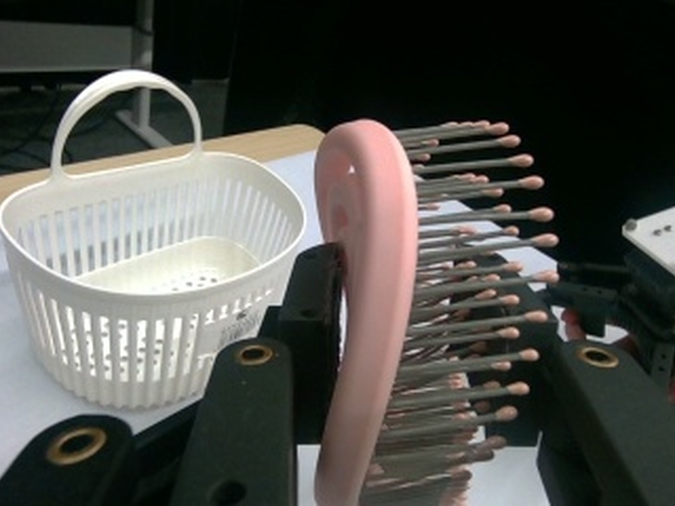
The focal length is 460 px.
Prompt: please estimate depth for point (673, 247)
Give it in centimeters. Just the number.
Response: 26.5

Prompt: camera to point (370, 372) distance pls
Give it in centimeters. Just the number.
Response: 6.3

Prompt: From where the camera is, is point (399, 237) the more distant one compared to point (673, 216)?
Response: Nope.

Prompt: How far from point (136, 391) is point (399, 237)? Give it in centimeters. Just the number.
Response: 23.5

